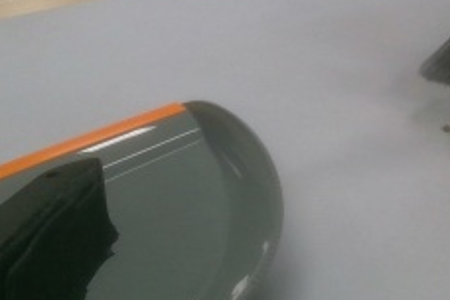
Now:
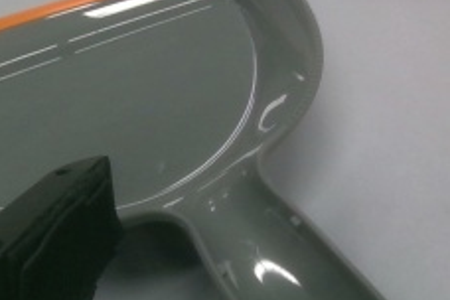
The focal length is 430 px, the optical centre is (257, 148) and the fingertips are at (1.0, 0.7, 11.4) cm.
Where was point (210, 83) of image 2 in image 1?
[185, 228]
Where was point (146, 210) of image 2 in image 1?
out of view
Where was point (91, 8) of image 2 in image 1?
[84, 149]
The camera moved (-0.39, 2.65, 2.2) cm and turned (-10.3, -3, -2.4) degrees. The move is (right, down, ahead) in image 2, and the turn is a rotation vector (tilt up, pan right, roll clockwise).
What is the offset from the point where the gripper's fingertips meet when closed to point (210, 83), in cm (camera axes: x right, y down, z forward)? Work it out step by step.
In image 1: (185, 228)
Lens distortion: small
Without the rotation = (185, 228) rotated by (10.3, 3, 2.4) degrees = (207, 147)
Shift in y = 147 - 83 = 64 px
Pixels from centre = 147 - 148 = -1 px
Depth = (focal length × move down - pixels from centre × move ahead) / shift = (430 × 2.65 - (-1) × 2.2) / 64 = (1139.5 - (-2.2)) / 64 = 1141.7 / 64 = 17.8 cm
Right of the camera = (x - centre x) × depth / focal length = (210 - 257) × 17.8 / 430 = -1.9 cm
Down from the camera = (y - centre y) × depth / focal length = (83 - 148) × 17.8 / 430 = -2.7 cm
From the fingertips = (right, down, depth) - fingertips = (-1.9, -2.7, 17.8) - (1.0, 0.7, 11.4) = (-2.9, -3.4, 6.4) cm
Is that point where the fingertips would close? no
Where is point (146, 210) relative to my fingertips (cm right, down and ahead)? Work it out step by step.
In image 1: out of view, so can't triangulate
Depth ≈ 10.2 cm
Right of the camera = (x - centre x) × depth / focal length = (146 - 257) × 10.2 / 430 = -2.6 cm
Down from the camera = (y - centre y) × depth / focal length = (210 - 148) × 10.2 / 430 = 1.5 cm
From the fingertips = (right, down, depth) - fingertips = (-2.6, 1.5, 10.2) - (1.0, 0.7, 11.4) = (-3.6, 0.8, -1.2) cm
Is that point where the fingertips would close? maybe
